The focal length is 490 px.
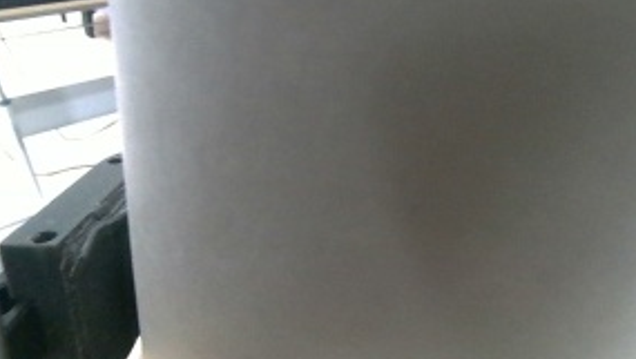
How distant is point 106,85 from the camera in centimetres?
175.4

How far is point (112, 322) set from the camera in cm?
7.8

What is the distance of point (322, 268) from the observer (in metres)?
0.053

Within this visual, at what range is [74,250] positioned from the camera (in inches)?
2.80

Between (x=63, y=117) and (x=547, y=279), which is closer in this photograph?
(x=547, y=279)

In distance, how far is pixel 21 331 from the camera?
2.69 inches

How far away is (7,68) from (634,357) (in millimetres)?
1929

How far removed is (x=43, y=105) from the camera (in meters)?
1.612

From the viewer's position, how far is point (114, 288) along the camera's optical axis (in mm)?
78

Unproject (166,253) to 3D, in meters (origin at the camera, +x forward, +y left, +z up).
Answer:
(0.063, 0.019, -0.009)

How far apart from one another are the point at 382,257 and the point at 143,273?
0.036 m

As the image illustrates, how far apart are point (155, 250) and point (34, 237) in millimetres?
21

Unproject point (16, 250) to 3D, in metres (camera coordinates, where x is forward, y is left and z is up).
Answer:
(0.069, 0.041, -0.010)

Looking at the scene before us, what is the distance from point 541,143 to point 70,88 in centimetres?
185.5

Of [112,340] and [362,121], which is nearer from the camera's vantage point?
[362,121]

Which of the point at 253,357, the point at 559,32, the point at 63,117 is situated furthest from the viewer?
the point at 63,117

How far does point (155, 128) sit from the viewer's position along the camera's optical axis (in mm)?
57

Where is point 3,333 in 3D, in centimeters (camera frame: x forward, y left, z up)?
(6.3, 4.0, -2.0)

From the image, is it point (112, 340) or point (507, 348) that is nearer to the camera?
point (507, 348)

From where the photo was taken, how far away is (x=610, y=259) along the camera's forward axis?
52 millimetres

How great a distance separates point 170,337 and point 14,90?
1.764 m

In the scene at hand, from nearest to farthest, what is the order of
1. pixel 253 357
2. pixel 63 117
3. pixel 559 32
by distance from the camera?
pixel 559 32
pixel 253 357
pixel 63 117

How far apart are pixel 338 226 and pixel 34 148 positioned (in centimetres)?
236.1
